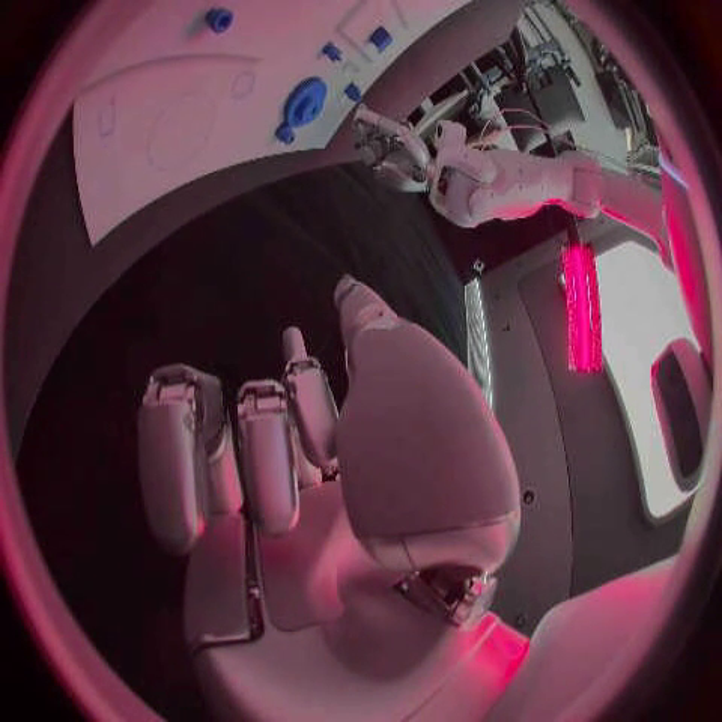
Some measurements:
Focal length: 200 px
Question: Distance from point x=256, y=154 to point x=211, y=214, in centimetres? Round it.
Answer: About 9 cm.

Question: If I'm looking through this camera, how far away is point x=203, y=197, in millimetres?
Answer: Approximately 178 mm.

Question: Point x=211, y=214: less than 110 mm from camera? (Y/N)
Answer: N

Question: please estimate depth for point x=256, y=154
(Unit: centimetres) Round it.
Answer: Depth: 19 cm.

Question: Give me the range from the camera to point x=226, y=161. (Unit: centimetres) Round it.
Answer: It's 16 cm away.

